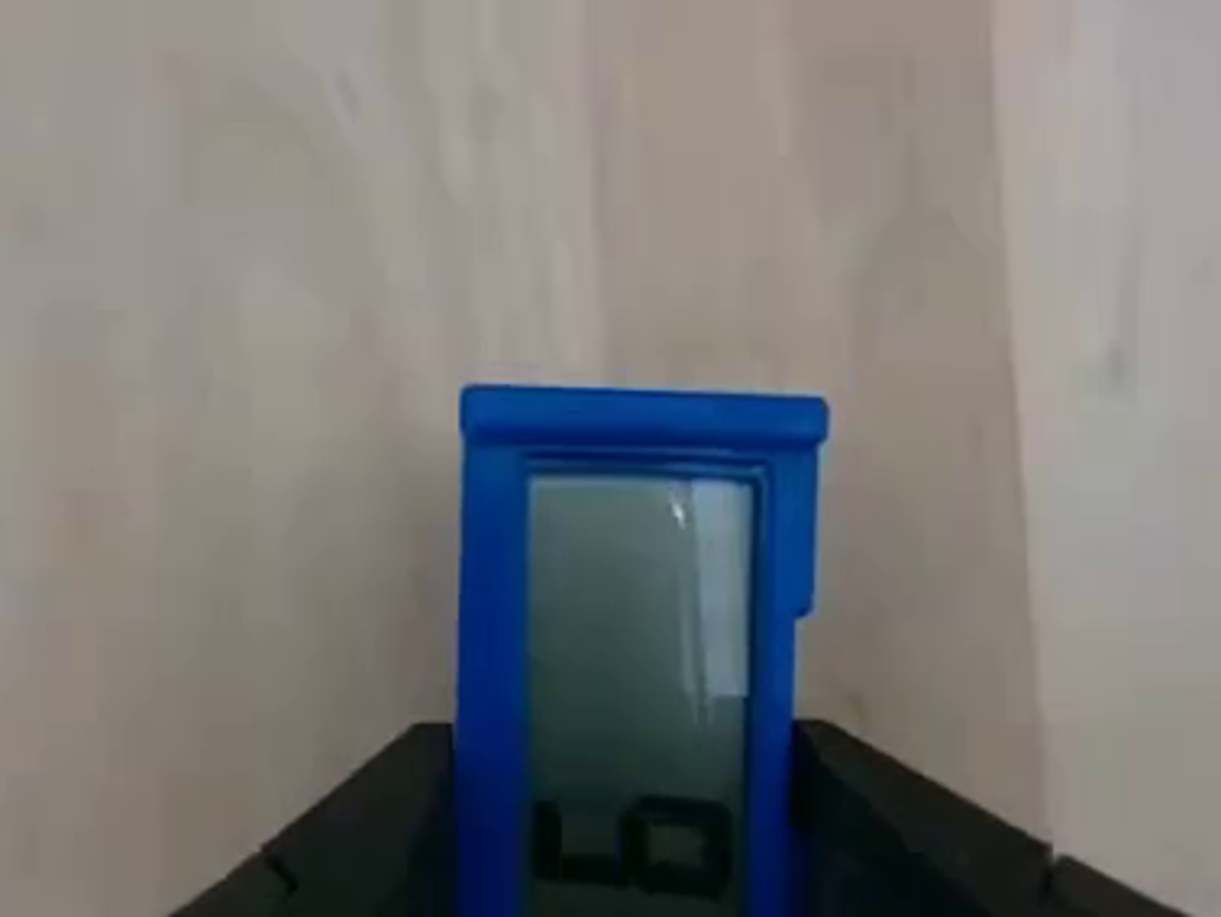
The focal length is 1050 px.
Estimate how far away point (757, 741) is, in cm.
9.7
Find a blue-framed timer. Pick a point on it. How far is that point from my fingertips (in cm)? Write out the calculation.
Where the fingertips would meet: at (622, 757), depth ≈ 10.9 cm
Blue-framed timer: at (634, 489), depth ≈ 9.8 cm
Ahead = object depth − fingertip depth = 9.8 − 10.9 = -1.1 cm
Right of the fingertips ≈ 0.0 cm
Down from the fingertips ≈ -2.7 cm
Distance = √(ahead² + right² + down²) = √((-1.1)² + 0.0² + (-2.7)²) = 2.9 cm
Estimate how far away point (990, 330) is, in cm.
11.9
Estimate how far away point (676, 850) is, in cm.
9.8
